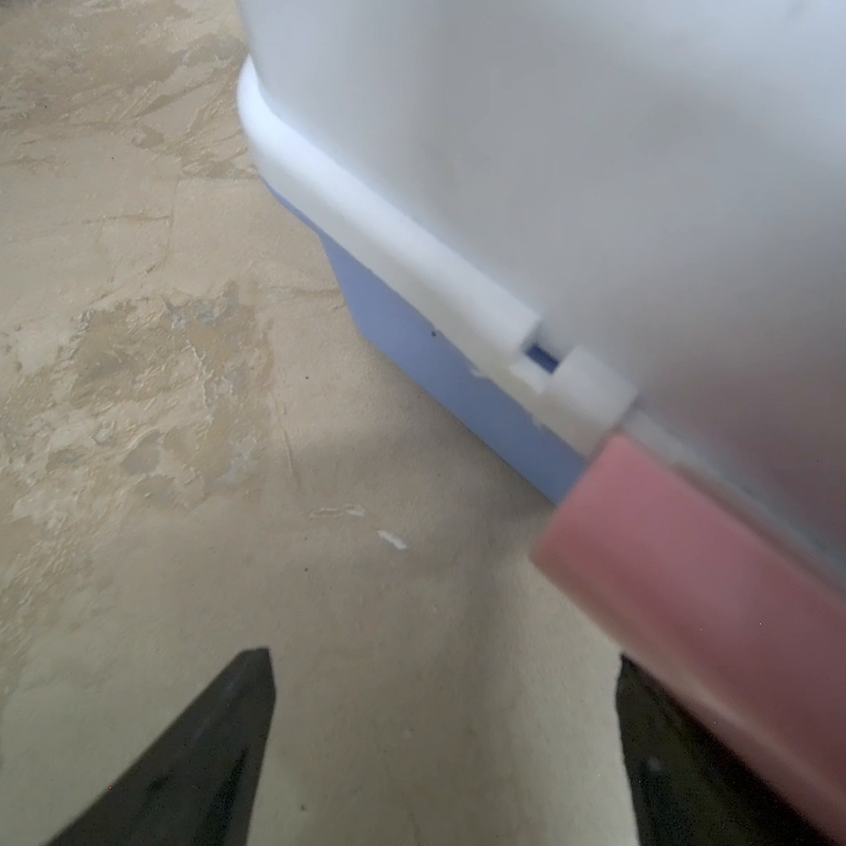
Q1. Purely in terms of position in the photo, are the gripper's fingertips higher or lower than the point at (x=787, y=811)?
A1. The gripper's fingertips are higher in the photo.

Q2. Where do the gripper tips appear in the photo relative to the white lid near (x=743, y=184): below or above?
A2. In the photo, the gripper tips are below the white lid near (x=743, y=184).

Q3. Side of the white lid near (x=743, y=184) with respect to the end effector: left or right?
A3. I'd say right.

